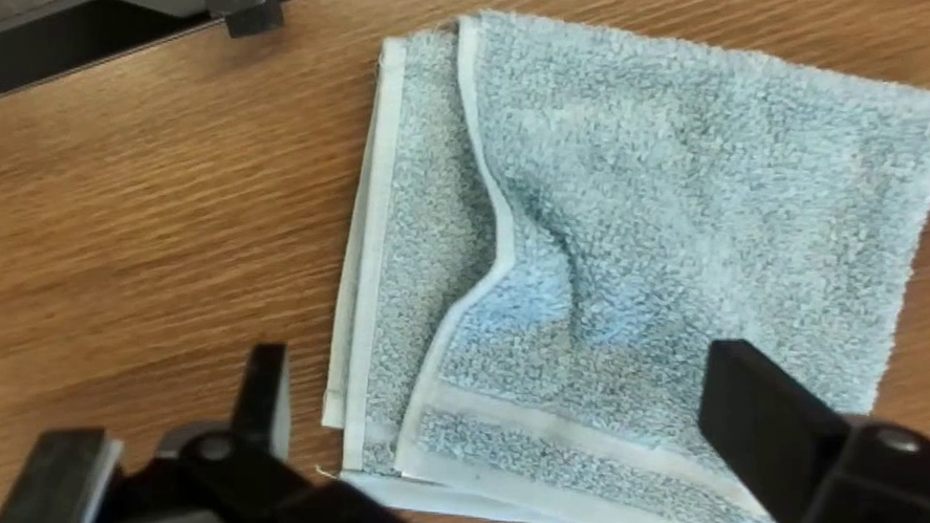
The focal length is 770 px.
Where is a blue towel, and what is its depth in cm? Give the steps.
Position in the image: (718, 188)
Edges: (348, 242), (895, 332)
Apparent size = sqrt((895 - 348)^2 + (332 - 242)^2) = 554 px
Real size ≈ 18.2 cm
Depth = focal length * real size / apparent size = 770 * 18.2 / 554 = 25.3 cm
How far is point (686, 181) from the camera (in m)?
0.245
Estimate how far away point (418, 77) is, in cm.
24.9
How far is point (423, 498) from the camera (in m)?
0.284
